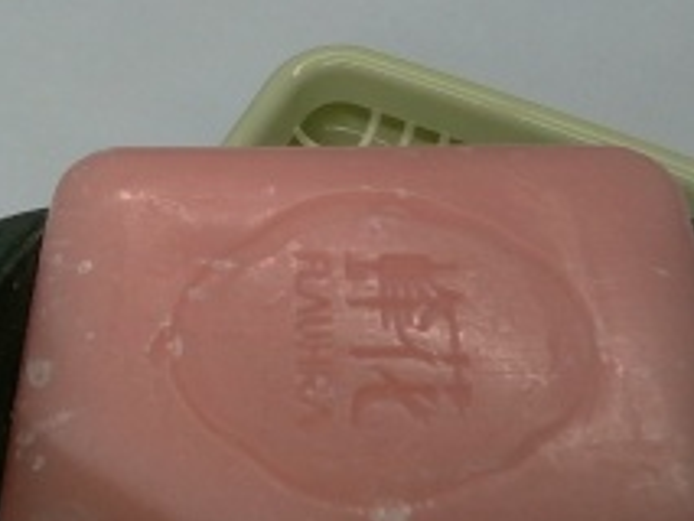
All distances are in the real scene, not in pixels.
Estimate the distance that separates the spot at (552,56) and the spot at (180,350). ~18.9 centimetres
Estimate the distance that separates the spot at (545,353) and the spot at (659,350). ~1.2 centimetres
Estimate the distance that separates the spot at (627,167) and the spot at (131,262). ~5.6 centimetres
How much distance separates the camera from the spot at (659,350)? ~7.3 centimetres
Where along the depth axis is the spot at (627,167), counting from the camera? ~8.3 centimetres
